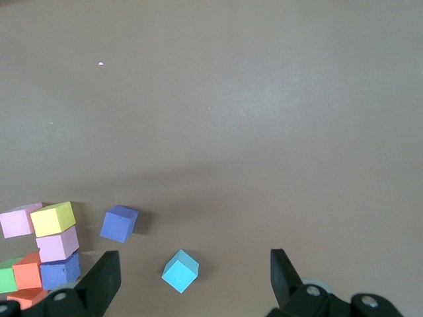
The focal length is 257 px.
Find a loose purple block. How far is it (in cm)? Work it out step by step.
Location: (119, 224)
Edges: (114, 240), (124, 206)
Size in pixels = sqrt((124 - 114)^2 + (240 - 206)^2) = 35 px
True size: about 8.0 cm
Distance from the camera = focal length * true size / size in pixels = 257 * 8.0 / 35 = 58.7 cm
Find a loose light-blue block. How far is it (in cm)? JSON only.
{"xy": [180, 271], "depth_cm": 58.7}
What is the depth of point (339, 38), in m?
0.575
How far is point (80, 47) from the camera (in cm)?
59.1
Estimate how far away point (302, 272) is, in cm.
64.1
